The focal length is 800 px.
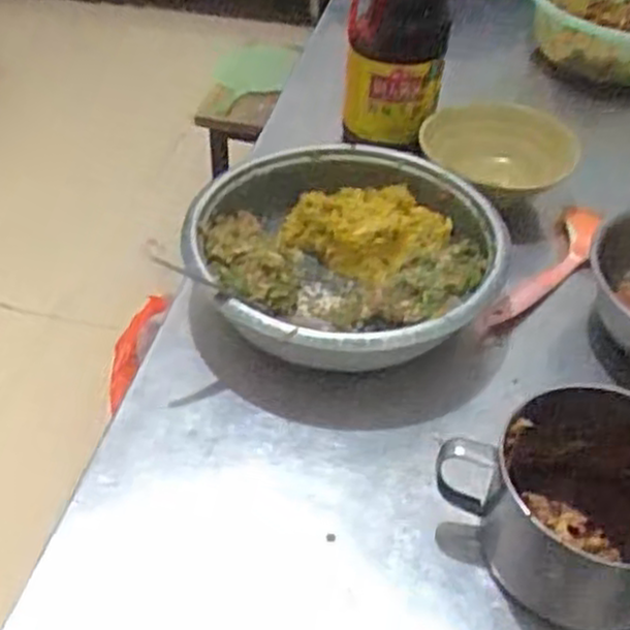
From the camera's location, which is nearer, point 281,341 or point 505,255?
point 281,341

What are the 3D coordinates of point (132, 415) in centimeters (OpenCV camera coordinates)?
(-15.3, 8.5, 67.5)

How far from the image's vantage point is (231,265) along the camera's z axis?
29.12 inches

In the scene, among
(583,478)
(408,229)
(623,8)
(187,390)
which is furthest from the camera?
(623,8)

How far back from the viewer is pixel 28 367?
181.7cm

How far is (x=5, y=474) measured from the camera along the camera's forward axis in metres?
1.774

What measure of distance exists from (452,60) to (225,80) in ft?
2.490

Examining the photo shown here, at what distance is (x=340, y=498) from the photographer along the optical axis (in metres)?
0.620

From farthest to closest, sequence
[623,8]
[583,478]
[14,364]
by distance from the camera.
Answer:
[14,364], [623,8], [583,478]

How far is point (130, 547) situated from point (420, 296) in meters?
0.315

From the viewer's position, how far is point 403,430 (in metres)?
0.674

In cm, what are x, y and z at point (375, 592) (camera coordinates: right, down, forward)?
(4.3, 19.6, 56.8)

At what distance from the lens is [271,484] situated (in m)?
0.626

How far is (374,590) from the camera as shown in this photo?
56.9cm

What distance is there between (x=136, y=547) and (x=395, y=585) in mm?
194

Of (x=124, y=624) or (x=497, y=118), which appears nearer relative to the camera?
(x=124, y=624)

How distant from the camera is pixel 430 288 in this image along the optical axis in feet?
2.321

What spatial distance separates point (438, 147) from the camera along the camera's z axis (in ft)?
3.027

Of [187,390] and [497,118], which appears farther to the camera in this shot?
[497,118]

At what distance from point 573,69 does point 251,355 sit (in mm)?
648

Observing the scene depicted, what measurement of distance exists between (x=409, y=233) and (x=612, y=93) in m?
0.472

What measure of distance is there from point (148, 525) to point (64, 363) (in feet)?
4.120

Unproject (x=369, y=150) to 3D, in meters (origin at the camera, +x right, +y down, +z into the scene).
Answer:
(0.056, -0.171, 0.836)
